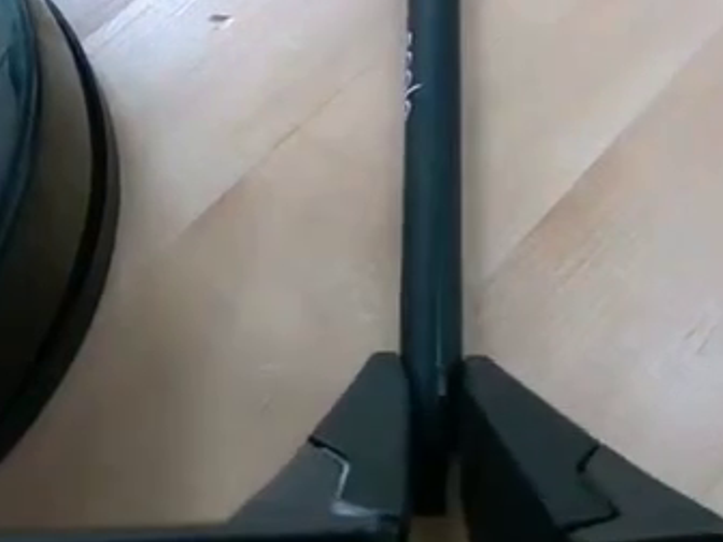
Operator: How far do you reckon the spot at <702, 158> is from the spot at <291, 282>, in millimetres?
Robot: The distance separating the spot at <702, 158> and the spot at <291, 282> is roughly 70 mm.
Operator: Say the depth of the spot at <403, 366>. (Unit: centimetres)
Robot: The camera is separated from the spot at <403, 366> by 10.1 cm.
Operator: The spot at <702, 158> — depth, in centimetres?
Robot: The range from the camera to the spot at <702, 158> is 11.2 cm.
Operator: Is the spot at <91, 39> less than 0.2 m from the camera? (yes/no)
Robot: yes
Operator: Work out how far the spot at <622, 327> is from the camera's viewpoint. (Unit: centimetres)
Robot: The range from the camera to the spot at <622, 327> is 10.4 cm.
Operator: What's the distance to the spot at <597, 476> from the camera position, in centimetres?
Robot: The camera sees the spot at <597, 476> at a depth of 6.7 cm.
